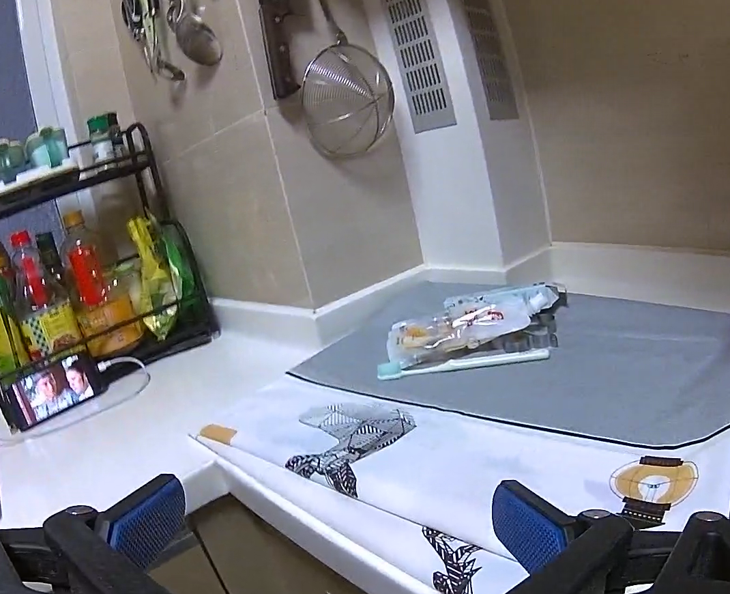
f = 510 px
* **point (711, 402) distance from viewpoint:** 13.1 in
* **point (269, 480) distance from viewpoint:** 15.5 in
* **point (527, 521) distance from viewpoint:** 4.3 in
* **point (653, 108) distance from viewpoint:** 23.3 in
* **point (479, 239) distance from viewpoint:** 28.5 in
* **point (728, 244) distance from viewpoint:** 22.4 in
